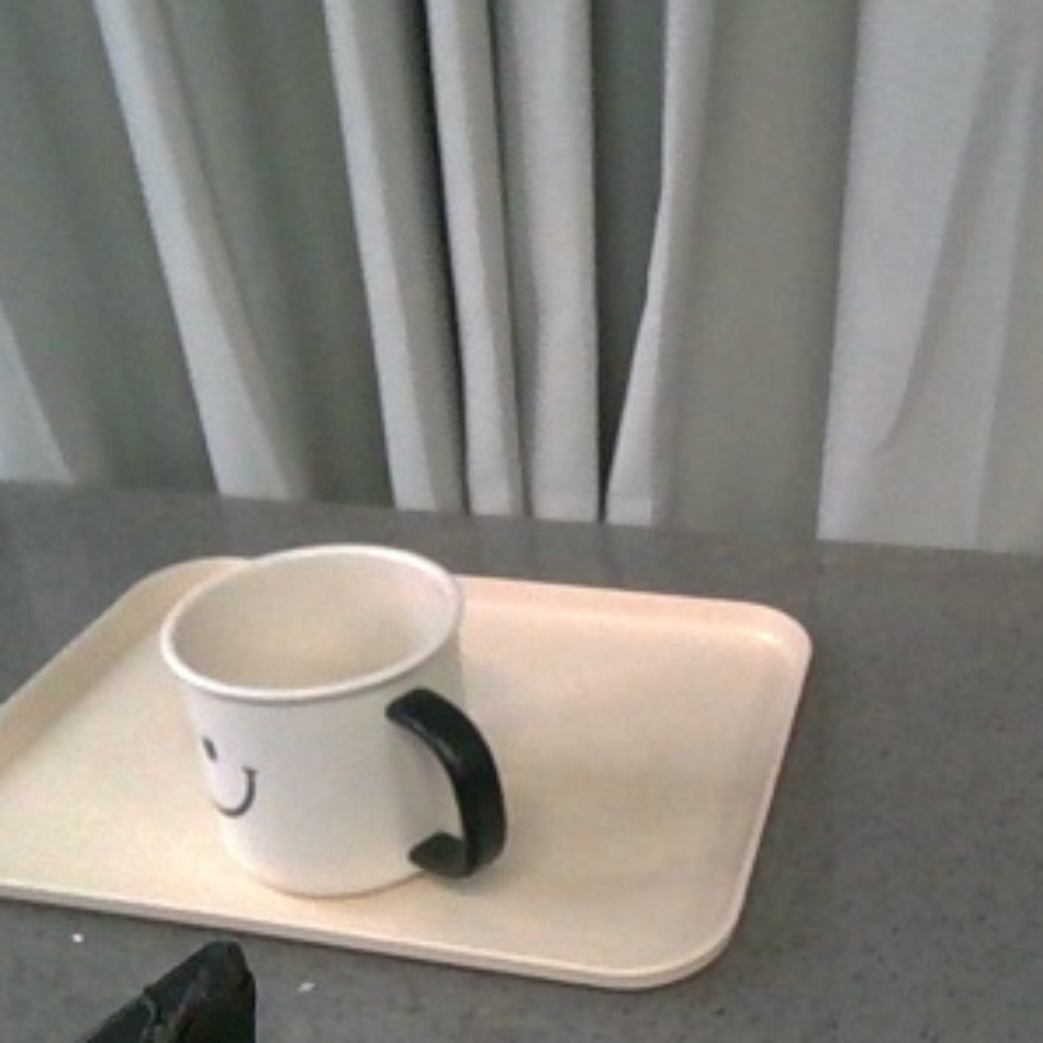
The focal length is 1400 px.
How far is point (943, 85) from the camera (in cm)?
51.9
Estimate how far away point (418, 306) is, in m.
0.658
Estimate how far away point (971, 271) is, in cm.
57.5
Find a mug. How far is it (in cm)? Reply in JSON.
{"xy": [386, 810], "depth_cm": 44.0}
